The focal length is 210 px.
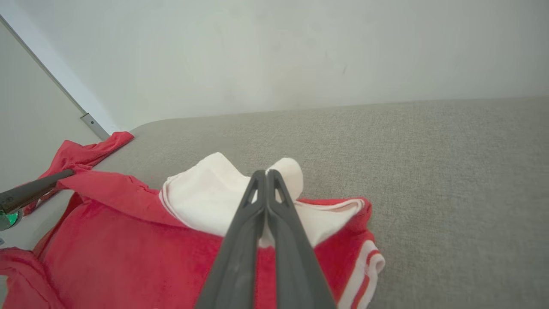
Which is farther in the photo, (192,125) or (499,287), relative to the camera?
(192,125)

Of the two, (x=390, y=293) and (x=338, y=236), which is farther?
(x=338, y=236)

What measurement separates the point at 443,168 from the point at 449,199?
0.03 m

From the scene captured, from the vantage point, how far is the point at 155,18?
497 mm

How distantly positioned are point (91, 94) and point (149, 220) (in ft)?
3.31

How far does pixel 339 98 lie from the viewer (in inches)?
17.48

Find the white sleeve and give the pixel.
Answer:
(223, 197)

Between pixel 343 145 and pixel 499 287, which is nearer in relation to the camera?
pixel 499 287

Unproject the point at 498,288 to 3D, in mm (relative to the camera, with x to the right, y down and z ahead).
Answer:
(119, 71, 103)

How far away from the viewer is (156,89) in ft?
2.25

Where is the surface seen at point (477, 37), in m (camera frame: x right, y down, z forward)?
(0.289, -0.166, 0.282)

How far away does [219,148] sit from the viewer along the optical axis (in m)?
0.30

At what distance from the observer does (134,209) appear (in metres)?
0.23

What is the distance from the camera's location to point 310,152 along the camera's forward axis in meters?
0.23

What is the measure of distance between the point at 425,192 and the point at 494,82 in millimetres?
309

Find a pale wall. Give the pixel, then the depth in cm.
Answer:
(275,56), 43.8 cm

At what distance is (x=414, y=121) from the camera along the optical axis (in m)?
0.21

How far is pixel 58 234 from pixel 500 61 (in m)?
0.65

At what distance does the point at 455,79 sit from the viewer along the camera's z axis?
33.0 centimetres

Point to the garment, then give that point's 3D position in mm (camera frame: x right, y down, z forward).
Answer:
(128, 249), at (-146, 96, 208)
